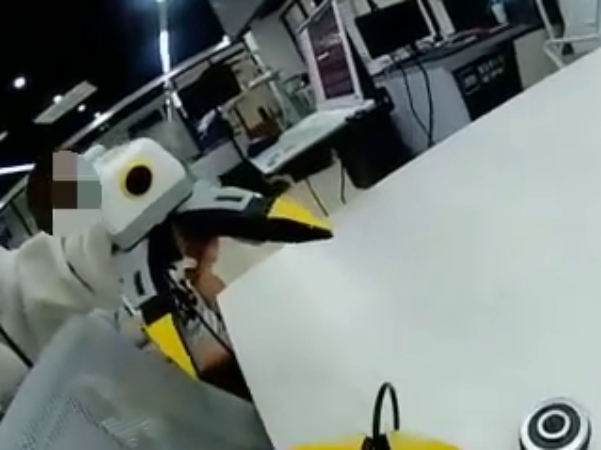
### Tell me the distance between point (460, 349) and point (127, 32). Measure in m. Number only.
4.718

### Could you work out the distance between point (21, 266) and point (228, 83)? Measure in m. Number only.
3.558

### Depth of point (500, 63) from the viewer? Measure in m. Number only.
1.997

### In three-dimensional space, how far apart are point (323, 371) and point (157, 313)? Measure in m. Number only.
0.169

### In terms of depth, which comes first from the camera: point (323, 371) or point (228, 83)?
point (323, 371)

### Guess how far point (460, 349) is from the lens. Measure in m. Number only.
0.282

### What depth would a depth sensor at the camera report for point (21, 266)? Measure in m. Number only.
0.334

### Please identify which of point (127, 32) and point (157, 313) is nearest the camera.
point (157, 313)

